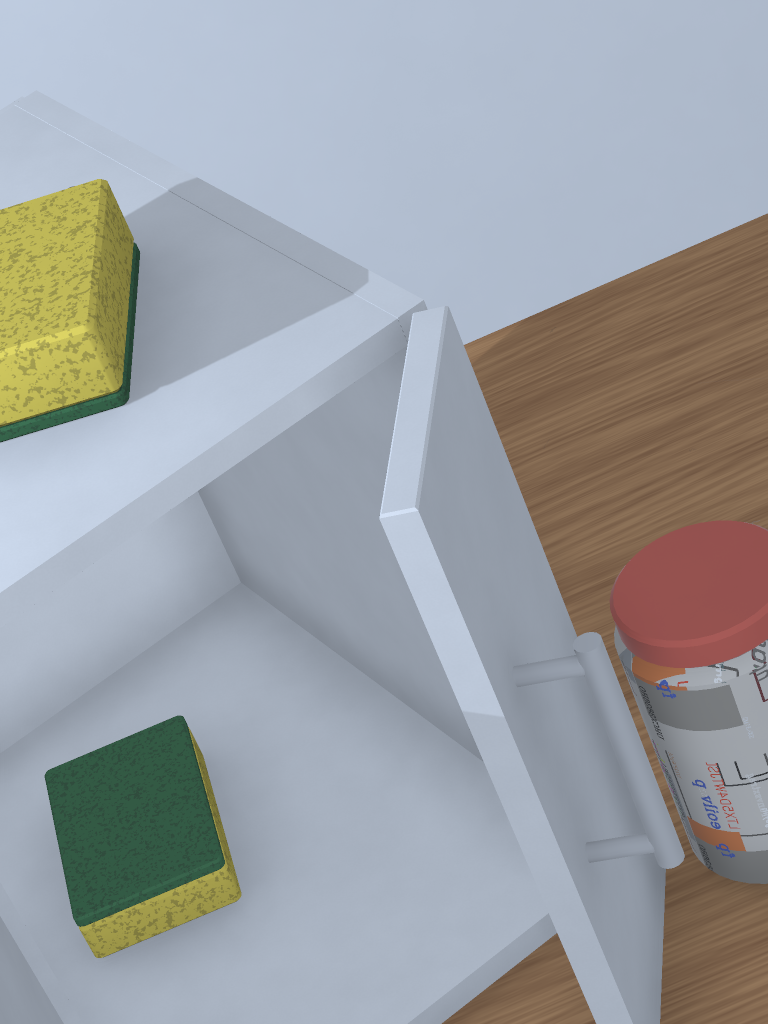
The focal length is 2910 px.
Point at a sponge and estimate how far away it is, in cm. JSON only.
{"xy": [140, 837], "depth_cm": 131.6}
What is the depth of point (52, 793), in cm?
136.1
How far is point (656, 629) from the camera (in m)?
1.151
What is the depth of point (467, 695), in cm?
103.2
